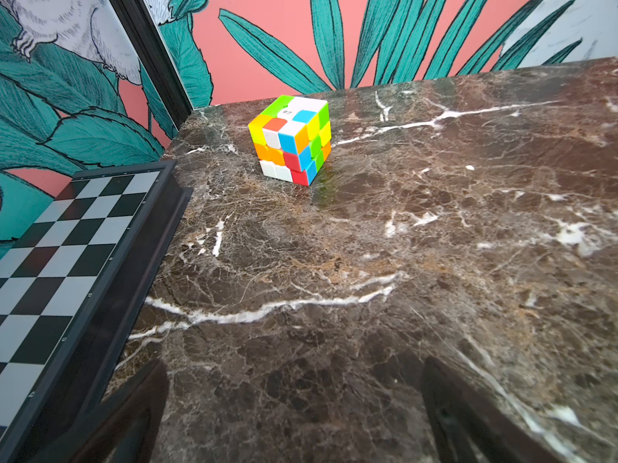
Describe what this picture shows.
A scrambled puzzle cube sits on a brown marble surface with white veins, beside a black-and-white checkered board and in front of a pink wall with teal leaves.
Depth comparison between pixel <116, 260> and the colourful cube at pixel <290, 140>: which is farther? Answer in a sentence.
The colourful cube at pixel <290, 140> is further away.
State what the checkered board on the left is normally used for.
It is normally used for playing board games such as chess or checkers.
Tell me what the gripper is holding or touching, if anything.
Nothing; it is empty.
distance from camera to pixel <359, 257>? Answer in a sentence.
Its depth is about 0.202 meters.
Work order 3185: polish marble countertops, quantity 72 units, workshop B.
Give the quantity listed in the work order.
72 units
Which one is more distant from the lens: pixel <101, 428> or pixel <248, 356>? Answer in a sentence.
Pixel <248, 356> is the farther one.
